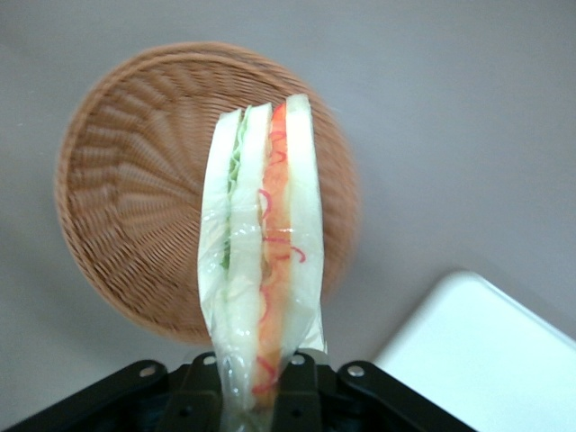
i need the depth for the sandwich
approx. 5 inches

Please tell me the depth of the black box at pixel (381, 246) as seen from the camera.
not found

Compute the norm of the vector from the surface at (135, 371) to the surface at (363, 195).
approx. 12 inches

Measure the cream tray at pixel (486, 352) to the surface at (298, 55), straight line.
approx. 15 inches

Could you tell me how far apart the basket at pixel (136, 199) and the surface at (31, 132) really are?
approx. 5 inches

